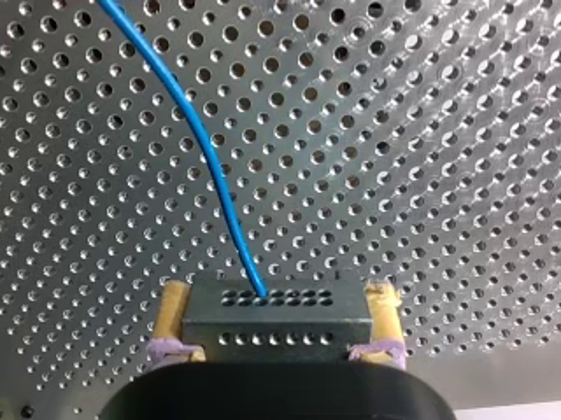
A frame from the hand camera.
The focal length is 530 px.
Prompt: How far apart are the point at (533, 319) and the point at (544, 77) in real space, point to point? Measure in millimetres.
Response: ~178 mm

Prompt: what's the real distance the point at (85, 221) to the point at (488, 144)
Measure in millimetres.
Response: ~265 mm

Prompt: How much is the distance from the point at (144, 168) to the point at (125, 216)? Measure in millimetres.
Response: ~38 mm

Prompt: How much distance separates the camera from the point at (544, 77)? Measure in millimetres.
Response: ~309 mm

Prompt: How far does the point at (125, 216) lie from the point of view of this shot? Measure in millimetres.
Response: ~353 mm

Prompt: What is the depth value of the point at (134, 296)? Measure in millimetres.
Response: ~385 mm

Prompt: The point at (488, 144) — depth? Measure in millimetres.
Response: ~326 mm

